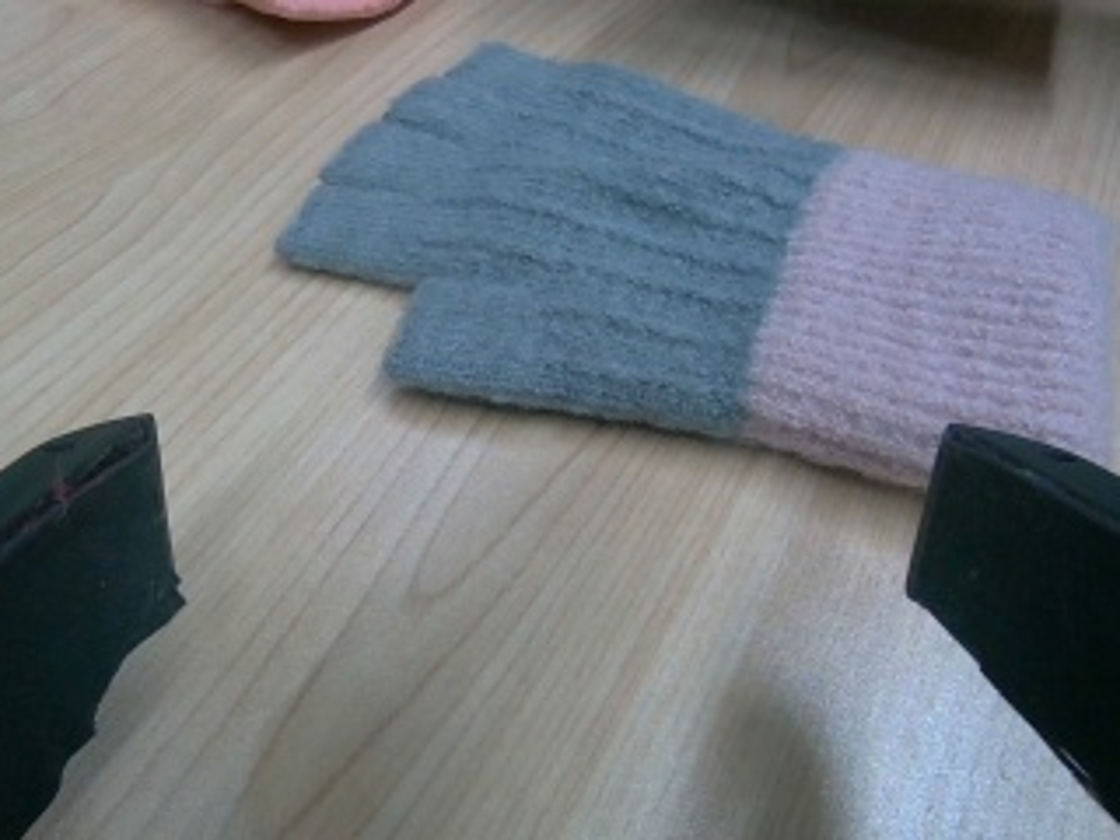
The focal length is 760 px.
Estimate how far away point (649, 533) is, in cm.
12.7
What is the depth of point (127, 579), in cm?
8.1
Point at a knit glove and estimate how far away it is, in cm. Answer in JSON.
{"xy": [698, 271], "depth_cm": 14.8}
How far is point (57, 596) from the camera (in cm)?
7.0
